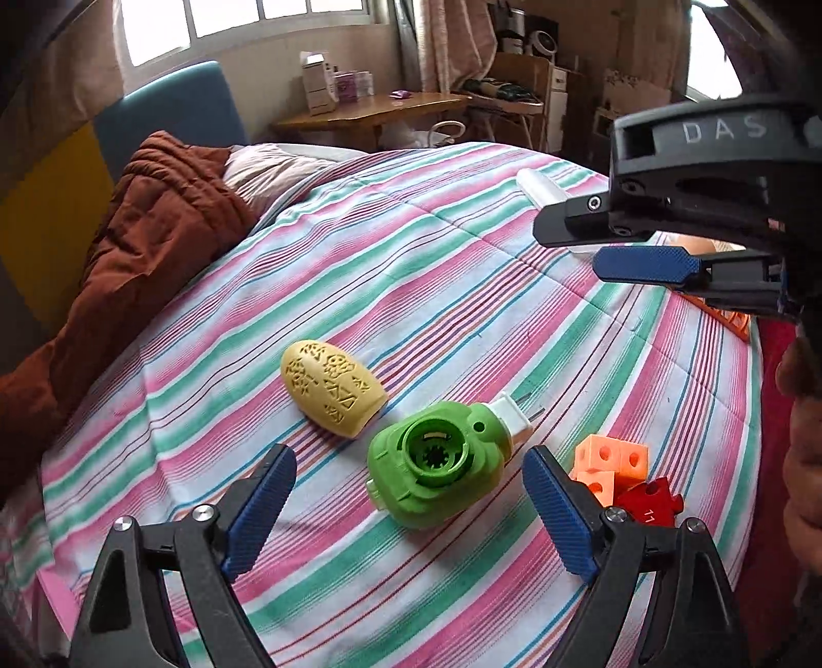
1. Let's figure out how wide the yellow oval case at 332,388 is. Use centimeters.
4.2 centimeters
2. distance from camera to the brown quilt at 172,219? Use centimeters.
26.3 centimeters
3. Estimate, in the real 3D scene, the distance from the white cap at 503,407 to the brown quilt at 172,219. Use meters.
0.387 meters
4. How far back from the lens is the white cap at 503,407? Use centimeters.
15.2 centimeters
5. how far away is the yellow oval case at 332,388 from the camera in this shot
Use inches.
6.6 inches
